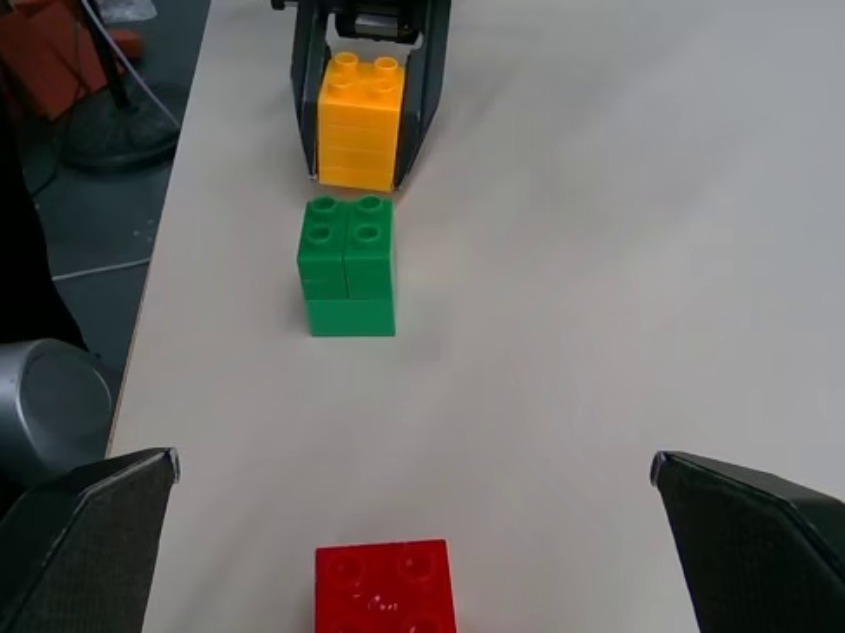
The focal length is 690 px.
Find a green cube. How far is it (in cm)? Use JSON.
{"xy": [327, 215], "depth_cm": 22.4}
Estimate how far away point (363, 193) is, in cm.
29.2
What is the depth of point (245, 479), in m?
0.21
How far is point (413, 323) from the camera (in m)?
0.25
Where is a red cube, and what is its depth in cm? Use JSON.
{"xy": [386, 623], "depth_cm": 14.6}
